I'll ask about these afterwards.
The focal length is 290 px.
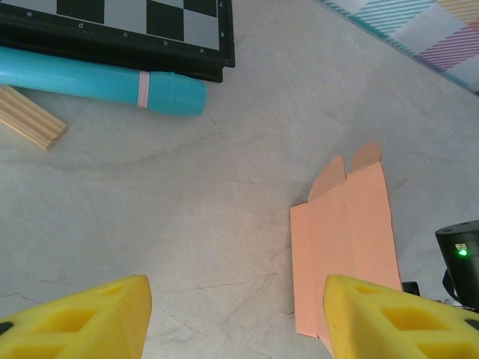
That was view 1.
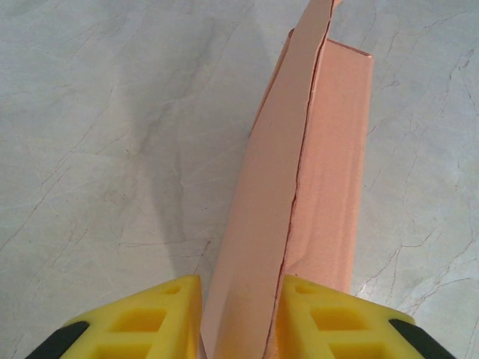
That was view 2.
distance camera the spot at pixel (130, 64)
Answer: 9.4 inches
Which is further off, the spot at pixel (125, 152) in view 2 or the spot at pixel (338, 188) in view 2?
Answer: the spot at pixel (125, 152) in view 2
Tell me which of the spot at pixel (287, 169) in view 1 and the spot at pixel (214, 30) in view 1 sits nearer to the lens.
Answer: the spot at pixel (214, 30) in view 1
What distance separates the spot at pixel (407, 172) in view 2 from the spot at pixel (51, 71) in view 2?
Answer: 11.6 inches
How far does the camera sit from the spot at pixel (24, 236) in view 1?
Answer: 10.3 inches
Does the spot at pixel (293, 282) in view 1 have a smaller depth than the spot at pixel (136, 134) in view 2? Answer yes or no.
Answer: no
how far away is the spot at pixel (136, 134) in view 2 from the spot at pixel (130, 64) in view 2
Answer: 2.5 inches
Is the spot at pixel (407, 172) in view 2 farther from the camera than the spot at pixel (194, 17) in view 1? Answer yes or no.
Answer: no
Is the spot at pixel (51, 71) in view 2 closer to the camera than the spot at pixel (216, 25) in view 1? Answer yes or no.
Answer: yes
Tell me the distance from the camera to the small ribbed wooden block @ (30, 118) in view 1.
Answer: 10.4 inches
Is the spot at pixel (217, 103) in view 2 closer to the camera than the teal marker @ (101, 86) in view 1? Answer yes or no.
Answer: yes
